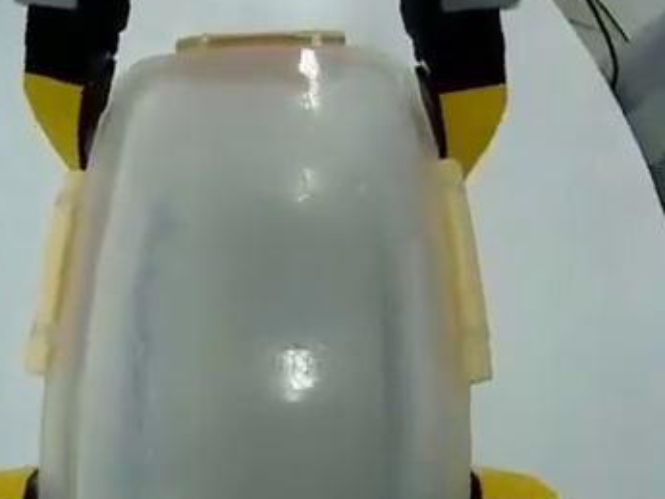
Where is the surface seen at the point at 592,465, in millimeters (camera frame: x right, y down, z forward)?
(130, 97, 146)

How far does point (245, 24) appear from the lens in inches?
9.84

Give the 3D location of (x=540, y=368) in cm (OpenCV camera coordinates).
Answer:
(9.8, 5.2, 16.5)

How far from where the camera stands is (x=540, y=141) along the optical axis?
222mm

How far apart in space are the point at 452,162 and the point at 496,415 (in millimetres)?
109

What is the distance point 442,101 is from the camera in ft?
0.35

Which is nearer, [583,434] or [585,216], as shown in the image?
[583,434]

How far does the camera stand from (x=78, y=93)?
0.10m

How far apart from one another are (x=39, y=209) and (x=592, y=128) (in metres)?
0.35

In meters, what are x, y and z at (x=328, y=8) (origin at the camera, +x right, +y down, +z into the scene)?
(0.003, -0.177, 0.263)

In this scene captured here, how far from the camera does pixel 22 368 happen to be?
5.80 inches

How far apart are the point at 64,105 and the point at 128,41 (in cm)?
19.3

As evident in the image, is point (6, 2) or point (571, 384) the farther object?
point (6, 2)

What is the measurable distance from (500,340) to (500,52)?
4.77 inches

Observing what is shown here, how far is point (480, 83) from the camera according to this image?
0.340 feet

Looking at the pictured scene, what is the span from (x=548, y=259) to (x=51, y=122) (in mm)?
219

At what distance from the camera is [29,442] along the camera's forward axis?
0.13 metres

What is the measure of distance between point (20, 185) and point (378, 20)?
26.1 centimetres

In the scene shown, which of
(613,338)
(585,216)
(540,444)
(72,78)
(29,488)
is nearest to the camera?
(29,488)

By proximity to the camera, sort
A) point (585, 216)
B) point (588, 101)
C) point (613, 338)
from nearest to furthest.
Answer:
point (613, 338) < point (585, 216) < point (588, 101)

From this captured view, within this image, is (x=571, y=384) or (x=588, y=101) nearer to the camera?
(x=571, y=384)

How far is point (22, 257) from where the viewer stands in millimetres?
171

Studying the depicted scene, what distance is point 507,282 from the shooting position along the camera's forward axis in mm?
181
